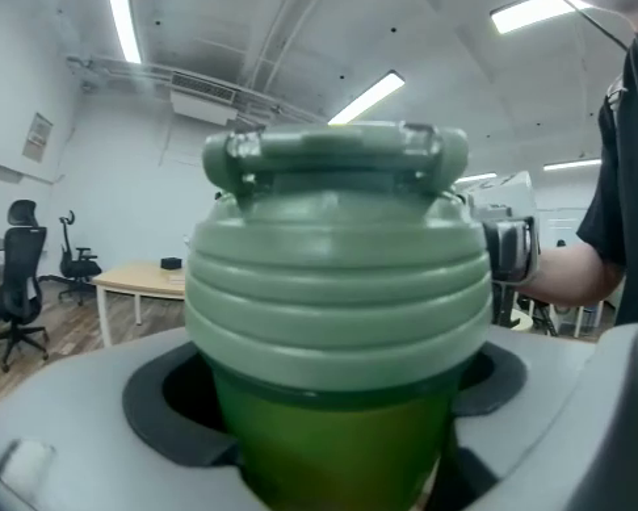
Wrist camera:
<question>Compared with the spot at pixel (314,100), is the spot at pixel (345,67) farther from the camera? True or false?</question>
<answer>false</answer>
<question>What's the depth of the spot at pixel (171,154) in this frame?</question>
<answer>249 cm</answer>
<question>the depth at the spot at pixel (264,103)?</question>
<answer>247 cm</answer>
